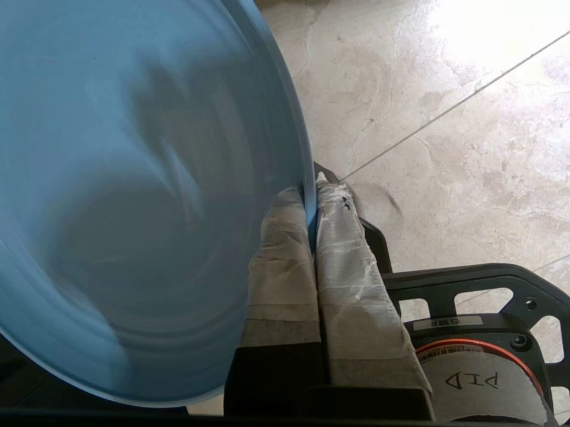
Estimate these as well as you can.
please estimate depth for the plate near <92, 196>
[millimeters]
Estimated at 179 millimeters.
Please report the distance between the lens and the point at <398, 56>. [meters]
That's 0.599 meters.
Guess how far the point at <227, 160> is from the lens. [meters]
I'd estimate 0.153 meters.
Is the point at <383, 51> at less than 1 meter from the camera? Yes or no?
Yes
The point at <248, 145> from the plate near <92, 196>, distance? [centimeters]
8.6 centimeters
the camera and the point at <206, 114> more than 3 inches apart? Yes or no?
Yes
